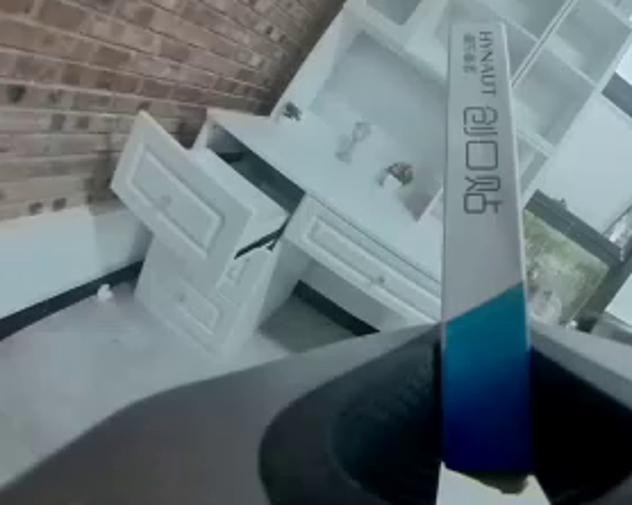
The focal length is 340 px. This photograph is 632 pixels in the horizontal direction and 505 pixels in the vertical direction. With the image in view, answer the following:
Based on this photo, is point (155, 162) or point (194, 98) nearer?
point (155, 162)

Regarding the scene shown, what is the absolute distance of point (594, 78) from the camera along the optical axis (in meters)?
0.863

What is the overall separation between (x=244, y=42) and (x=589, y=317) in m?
1.237

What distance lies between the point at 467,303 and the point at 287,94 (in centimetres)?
133.4

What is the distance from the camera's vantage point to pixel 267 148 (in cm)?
102.5

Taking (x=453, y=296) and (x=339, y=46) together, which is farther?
(x=339, y=46)

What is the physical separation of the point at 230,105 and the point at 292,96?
23.3 centimetres

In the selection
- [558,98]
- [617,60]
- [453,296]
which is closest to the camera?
[453,296]

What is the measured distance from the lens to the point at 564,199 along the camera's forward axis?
1.567m

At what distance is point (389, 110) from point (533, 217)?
41.32 inches

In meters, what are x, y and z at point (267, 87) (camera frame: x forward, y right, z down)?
(1.388, -0.238, -0.654)

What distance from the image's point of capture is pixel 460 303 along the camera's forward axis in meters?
0.087

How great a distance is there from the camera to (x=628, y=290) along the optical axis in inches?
59.45

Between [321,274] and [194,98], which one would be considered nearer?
[194,98]

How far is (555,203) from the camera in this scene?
1583mm

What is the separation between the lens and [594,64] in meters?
0.912

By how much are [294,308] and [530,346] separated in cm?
176.6

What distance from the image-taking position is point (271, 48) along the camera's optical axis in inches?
47.61

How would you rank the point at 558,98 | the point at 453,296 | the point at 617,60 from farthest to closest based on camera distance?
1. the point at 558,98
2. the point at 617,60
3. the point at 453,296

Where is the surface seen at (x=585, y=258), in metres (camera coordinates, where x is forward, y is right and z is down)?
(1.630, 1.536, 0.120)

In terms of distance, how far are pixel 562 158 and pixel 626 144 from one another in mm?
421

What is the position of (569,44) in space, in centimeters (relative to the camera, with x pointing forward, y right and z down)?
(97.5, 100.1, -86.1)

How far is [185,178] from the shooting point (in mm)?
790
